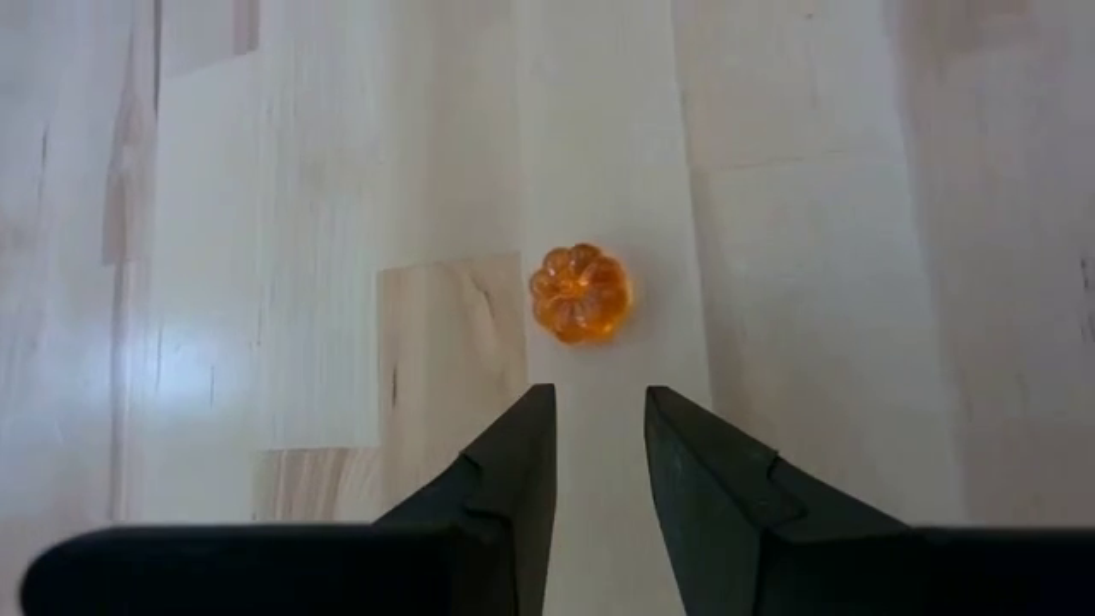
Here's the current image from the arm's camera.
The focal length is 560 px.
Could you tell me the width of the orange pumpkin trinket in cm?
2.3 cm
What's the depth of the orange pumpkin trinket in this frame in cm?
12.8 cm
